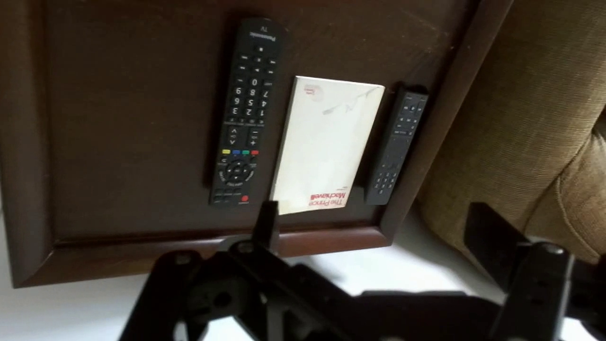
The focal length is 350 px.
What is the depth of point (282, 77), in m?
0.382
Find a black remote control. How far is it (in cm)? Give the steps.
Position in the image: (246, 113)
Endpoints: (224, 108), (265, 116)
Apparent span = sqrt((265 - 224)^2 + (116 - 108)^2) = 42 px
Real span: about 4.3 cm
Depth = focal length * real span / apparent span = 350 * 4.3 / 42 = 35.8 cm
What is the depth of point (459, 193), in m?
0.680
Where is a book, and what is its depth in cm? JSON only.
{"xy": [328, 144], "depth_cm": 44.4}
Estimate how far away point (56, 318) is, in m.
0.450
